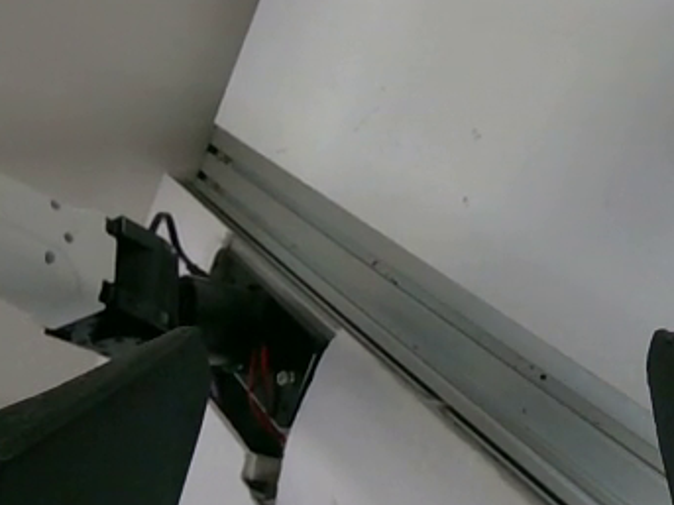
measured depth of the spot at pixel 207,224 ... 74 cm
estimated depth of the spot at pixel 643,67 ... 36 cm
the spot at pixel 354,321 depth (from camera) ... 53 cm
the spot at pixel 608,319 z distance from camera ... 35 cm
the spot at pixel 468,71 depth beyond the spot at pixel 498,392 ... 7 cm
